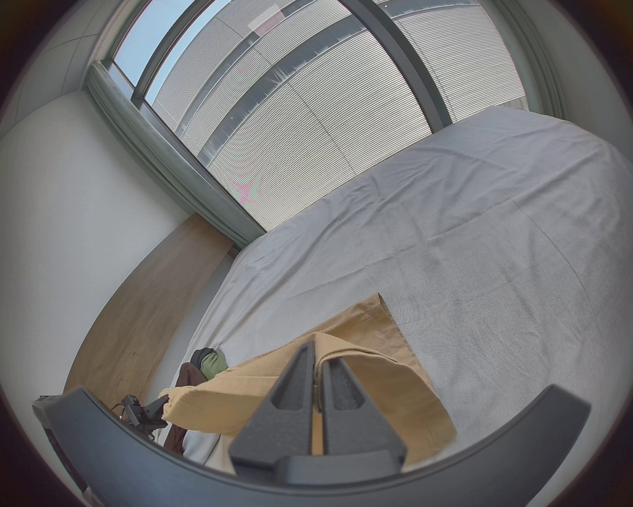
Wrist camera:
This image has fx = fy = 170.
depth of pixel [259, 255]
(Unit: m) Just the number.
0.916
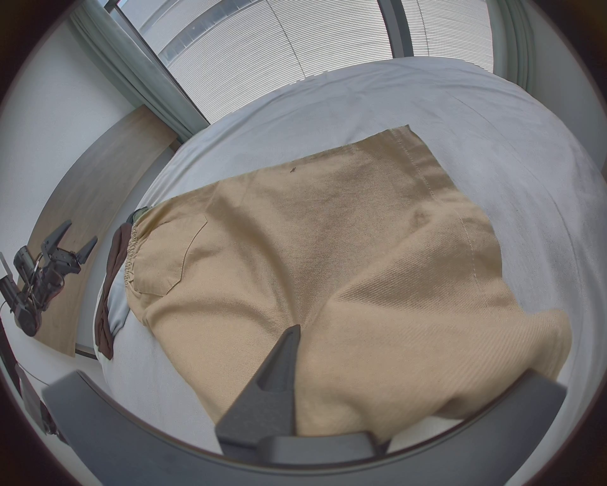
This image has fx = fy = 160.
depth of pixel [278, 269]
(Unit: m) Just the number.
0.114
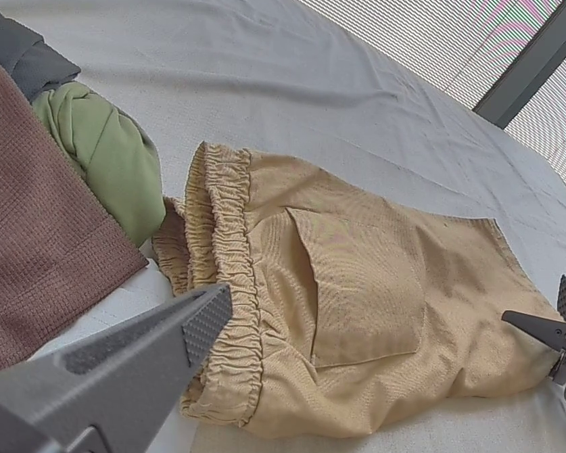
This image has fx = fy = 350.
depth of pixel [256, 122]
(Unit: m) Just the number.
0.407
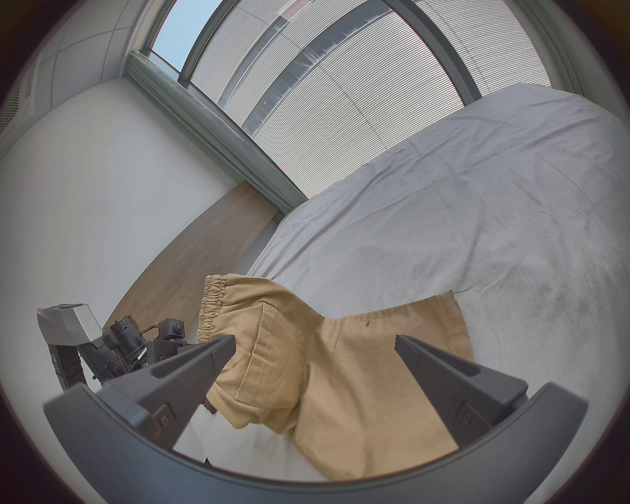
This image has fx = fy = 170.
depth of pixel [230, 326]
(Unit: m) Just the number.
0.178
